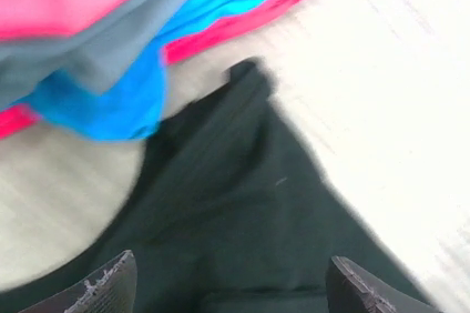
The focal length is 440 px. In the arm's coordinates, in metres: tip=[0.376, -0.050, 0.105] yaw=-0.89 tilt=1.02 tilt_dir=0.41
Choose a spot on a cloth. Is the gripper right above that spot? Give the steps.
Cloth: at (233, 225)
Where the gripper would land: (182, 263)
Gap right in the picture ≈ 0.025 m
Gap up in the picture ≈ 0.018 m
Picture right, in the arm's axes = (cos(yaw), sin(yaw)) = (cos(-0.89), sin(-0.89)) = (0.629, -0.777)
Picture up, in the arm's axes = (-sin(yaw), cos(yaw)) = (0.777, 0.629)
Move = gap right * picture right + gap up * picture up = 0.025 * (0.629, -0.777) + 0.018 * (0.777, 0.629) = (0.030, -0.008) m
Target = tip + move = (0.376, -0.050) + (0.030, -0.008) = (0.406, -0.058) m
Distance to move = sqrt(0.030^2 + (-0.008)^2) = 0.031 m
Lined up (within 0.02 m)? 0.031 >= 0.02, so no
